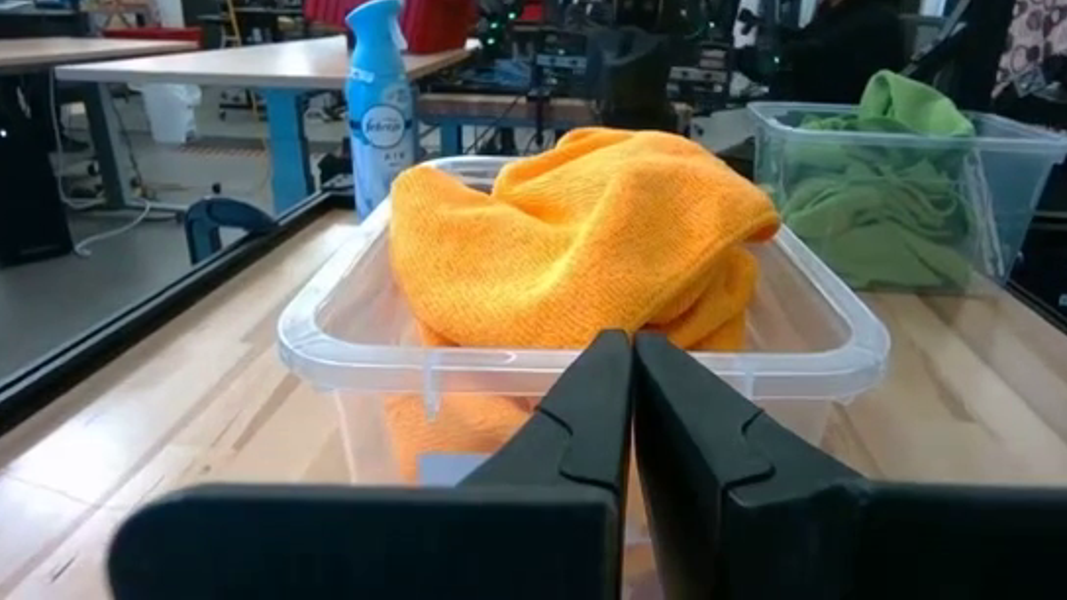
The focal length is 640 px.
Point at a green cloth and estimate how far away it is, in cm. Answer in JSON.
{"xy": [875, 208], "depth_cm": 57.3}
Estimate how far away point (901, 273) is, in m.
0.595
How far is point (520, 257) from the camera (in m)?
0.242
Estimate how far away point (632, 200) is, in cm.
23.6
